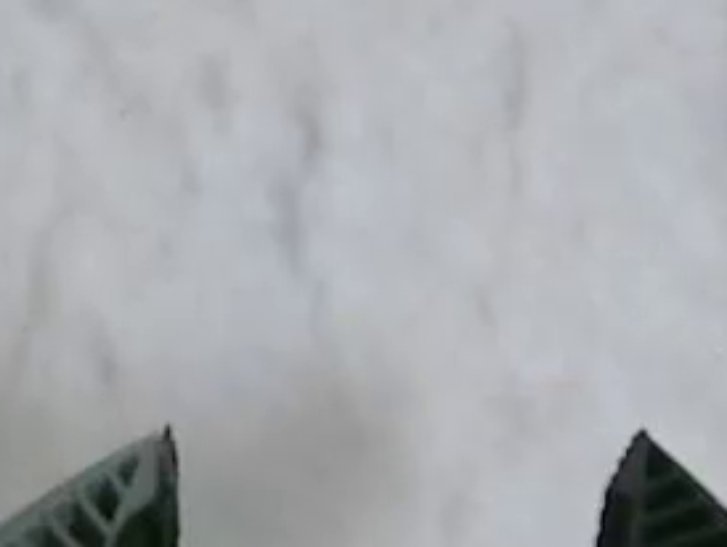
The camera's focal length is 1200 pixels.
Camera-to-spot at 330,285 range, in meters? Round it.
0.18
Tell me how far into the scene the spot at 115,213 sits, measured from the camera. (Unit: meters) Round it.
0.18
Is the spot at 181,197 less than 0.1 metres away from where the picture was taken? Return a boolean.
false
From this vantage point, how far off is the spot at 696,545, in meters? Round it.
0.11
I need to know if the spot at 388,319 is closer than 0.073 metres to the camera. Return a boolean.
false
